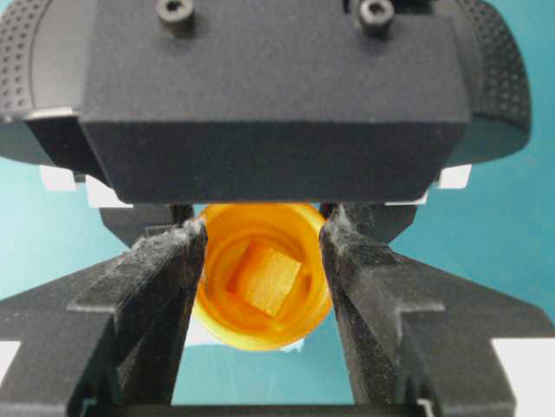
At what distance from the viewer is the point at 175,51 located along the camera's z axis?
6.9 centimetres

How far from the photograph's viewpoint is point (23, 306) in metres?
0.089

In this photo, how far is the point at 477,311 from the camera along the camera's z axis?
0.303ft

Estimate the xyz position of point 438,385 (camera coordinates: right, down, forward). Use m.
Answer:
(0.023, 0.024, 0.080)

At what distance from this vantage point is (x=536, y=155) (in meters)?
0.355

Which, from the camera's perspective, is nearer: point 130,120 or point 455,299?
point 130,120

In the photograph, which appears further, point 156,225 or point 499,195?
point 499,195

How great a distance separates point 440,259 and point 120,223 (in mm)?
213

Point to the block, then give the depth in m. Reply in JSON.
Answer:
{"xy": [264, 278], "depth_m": 0.219}

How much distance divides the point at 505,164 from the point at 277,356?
0.606 ft

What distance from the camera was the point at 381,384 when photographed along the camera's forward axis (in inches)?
4.25

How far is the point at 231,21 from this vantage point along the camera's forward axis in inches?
2.81

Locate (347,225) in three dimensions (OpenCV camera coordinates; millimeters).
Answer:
(25, 3, 191)

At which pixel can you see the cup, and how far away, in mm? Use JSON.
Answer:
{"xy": [218, 300], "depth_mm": 213}

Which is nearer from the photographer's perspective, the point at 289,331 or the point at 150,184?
the point at 150,184

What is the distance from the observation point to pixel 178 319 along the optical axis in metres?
0.134

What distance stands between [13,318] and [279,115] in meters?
0.051

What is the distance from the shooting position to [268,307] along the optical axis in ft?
0.707
